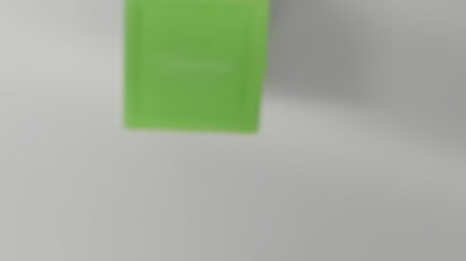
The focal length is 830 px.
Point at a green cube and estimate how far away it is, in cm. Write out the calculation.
Pixel: (196, 15)
Endpoints: (126, 43), (267, 48)
Size in pixels = sqrt((267 - 126)**2 + (48 - 43)**2) = 141 px
Physical size ~ 5.3 cm
Distance from the camera = focal length * physical size / size in pixels = 830 * 5.3 / 141 = 31.2 cm
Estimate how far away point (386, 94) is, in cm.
42.8
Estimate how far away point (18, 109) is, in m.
0.431
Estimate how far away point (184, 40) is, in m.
0.314
